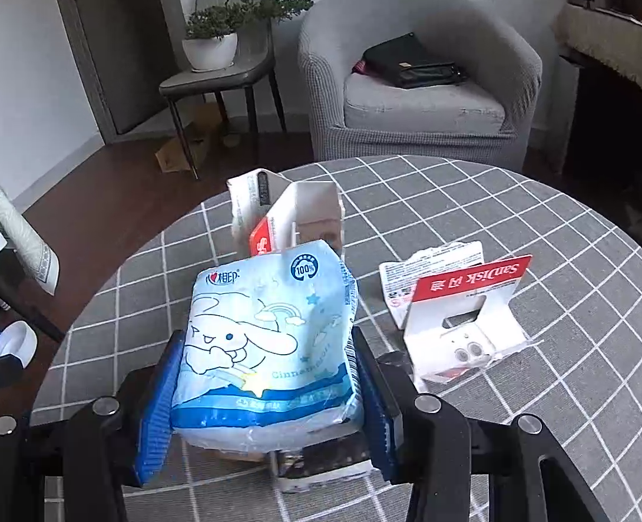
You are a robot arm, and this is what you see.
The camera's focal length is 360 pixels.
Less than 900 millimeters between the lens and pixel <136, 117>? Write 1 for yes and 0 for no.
0
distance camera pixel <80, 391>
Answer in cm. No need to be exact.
Pixel <80, 391> sits about 18 centimeters away.
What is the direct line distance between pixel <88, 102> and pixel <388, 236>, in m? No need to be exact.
Estimated: 2.41 meters.
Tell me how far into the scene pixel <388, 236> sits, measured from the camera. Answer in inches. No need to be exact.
11 inches.
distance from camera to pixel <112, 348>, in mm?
The depth is 209 millimeters.
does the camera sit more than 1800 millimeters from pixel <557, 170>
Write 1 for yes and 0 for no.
0
